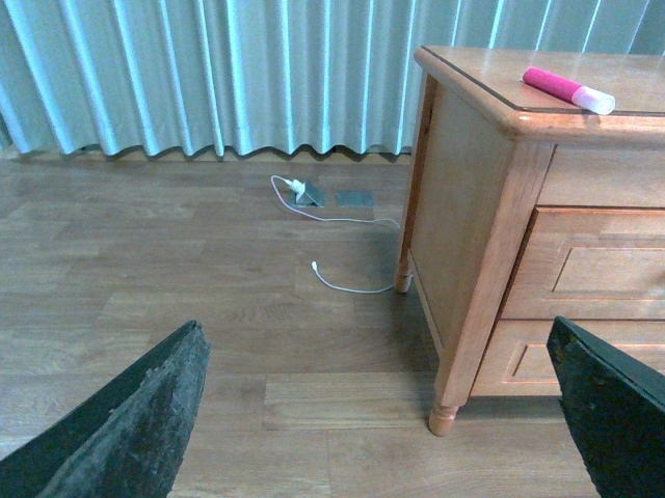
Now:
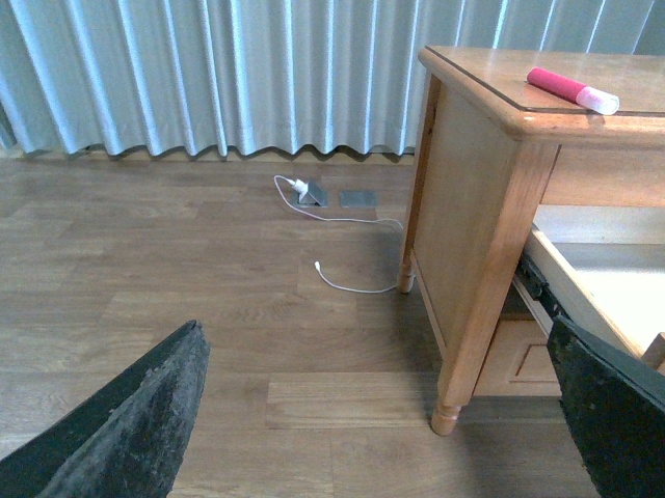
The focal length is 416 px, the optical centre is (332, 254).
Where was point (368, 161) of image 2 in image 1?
[365, 161]
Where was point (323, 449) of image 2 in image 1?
[320, 450]
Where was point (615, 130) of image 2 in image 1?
[611, 129]
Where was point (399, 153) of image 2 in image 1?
[396, 152]
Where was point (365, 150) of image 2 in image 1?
[362, 150]
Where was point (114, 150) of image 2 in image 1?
[111, 151]
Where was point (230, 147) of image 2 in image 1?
[226, 148]
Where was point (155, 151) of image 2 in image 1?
[151, 152]
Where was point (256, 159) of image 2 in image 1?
[253, 159]
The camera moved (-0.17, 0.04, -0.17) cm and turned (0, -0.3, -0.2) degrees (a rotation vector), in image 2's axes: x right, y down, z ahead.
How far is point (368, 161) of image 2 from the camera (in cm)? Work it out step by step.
Same point in image 1: (365, 161)
Lens distortion: small
With the camera's turn undone = (365, 161) rotated by (0, 0.3, 0.2) degrees = (368, 161)
Shift in x = 368 − 368 = 0 px, too small to triangulate
Depth ≈ 168.1 cm
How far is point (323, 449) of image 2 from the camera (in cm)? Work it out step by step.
Same point in image 1: (320, 450)
Lens distortion: small
With the camera's turn undone = (320, 450) rotated by (0, 0.3, 0.2) degrees = (321, 450)
Shift in x = 321 − 323 = -2 px, too small to triangulate
Depth ≈ 64.0 cm
